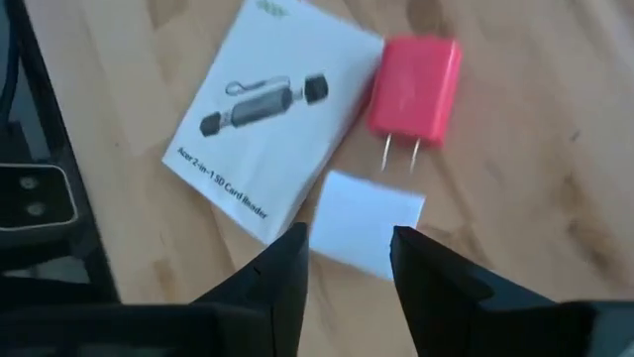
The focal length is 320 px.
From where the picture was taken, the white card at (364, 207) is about 0.144m away.
